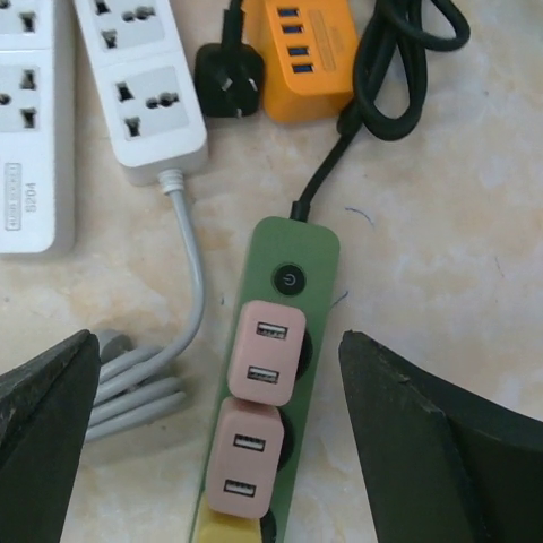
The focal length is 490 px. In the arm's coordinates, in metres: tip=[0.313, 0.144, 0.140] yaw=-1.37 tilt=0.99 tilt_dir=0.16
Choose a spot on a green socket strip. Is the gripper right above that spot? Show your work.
Green socket strip: at (290, 270)
Going straight down, the gripper lands at: (212, 339)
Error right in the picture ≈ 0.038 m
Error up in the picture ≈ 0.034 m
Picture right, in the arm's axes = (cos(yaw), sin(yaw)) = (cos(-1.37), sin(-1.37)) = (0.199, -0.980)
Picture up, in the arm's axes = (-sin(yaw), cos(yaw)) = (0.980, 0.199)
Move = error right × picture right + error up × picture up = 0.038 × (0.199, -0.980) + 0.034 × (0.980, 0.199) = (0.041, -0.030) m
New position = tip + move = (0.313, 0.144) + (0.041, -0.030) = (0.354, 0.114) m
Length of the move = √(0.041² + (-0.030)²) = 0.051 m
Lined up (within 0.02 m)? 0.051 ≥ 0.02, so no
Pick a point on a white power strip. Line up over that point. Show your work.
White power strip: at (17, 34)
Going straight down, the gripper lands at: (212, 339)
Error right in the picture ≈ -0.101 m
Error up in the picture ≈ 0.151 m
Picture right, in the arm's axes = (cos(yaw), sin(yaw)) = (cos(-1.37), sin(-1.37)) = (0.199, -0.980)
Picture up, in the arm's axes = (-sin(yaw), cos(yaw)) = (0.980, 0.199)
Move = error right × picture right + error up × picture up = -0.101 × (0.199, -0.980) + 0.151 × (0.980, 0.199) = (0.128, 0.129) m
New position = tip + move = (0.313, 0.144) + (0.128, 0.129) = (0.441, 0.273) m
Length of the move = √(0.128² + 0.129²) = 0.182 m
Lined up already (within 0.02 m)? 0.182 ≥ 0.02, so no
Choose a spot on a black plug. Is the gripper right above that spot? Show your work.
Black plug: at (230, 65)
Going straight down, the gripper lands at: (212, 339)
Error right in the picture ≈ 0.006 m
Error up in the picture ≈ 0.140 m
Picture right, in the arm's axes = (cos(yaw), sin(yaw)) = (cos(-1.37), sin(-1.37)) = (0.199, -0.980)
Picture up, in the arm's axes = (-sin(yaw), cos(yaw)) = (0.980, 0.199)
Move = error right × picture right + error up × picture up = 0.006 × (0.199, -0.980) + 0.140 × (0.980, 0.199) = (0.138, 0.022) m
New position = tip + move = (0.313, 0.144) + (0.138, 0.022) = (0.451, 0.166) m
Length of the move = √(0.138² + 0.022²) = 0.140 m
Lined up (within 0.02 m)? 0.140 ≥ 0.02, so no
